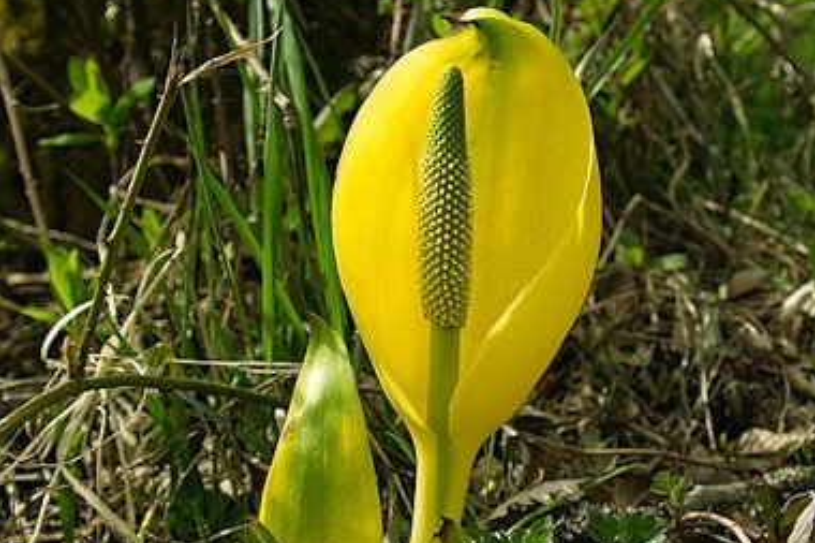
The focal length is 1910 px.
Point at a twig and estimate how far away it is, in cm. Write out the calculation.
Location: (127, 213)
Edge pixels: (76, 376), (174, 46)
Apparent size = √((174 - 76)² + (376 - 46)²) = 344 px
True size ≈ 13.9 cm
Distance = focal length × true size / apparent size = 1910 × 13.9 / 344 = 77.2 cm
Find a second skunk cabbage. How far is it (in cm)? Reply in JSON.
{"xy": [500, 241], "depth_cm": 69.9}
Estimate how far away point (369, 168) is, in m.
0.68
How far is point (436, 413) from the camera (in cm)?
69.1
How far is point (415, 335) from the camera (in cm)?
69.3
